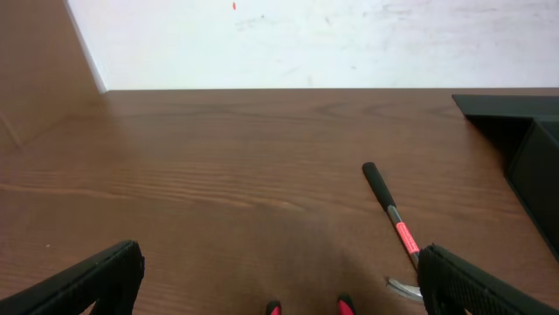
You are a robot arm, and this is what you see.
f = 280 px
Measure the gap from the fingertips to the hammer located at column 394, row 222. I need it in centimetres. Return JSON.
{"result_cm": 23.7}
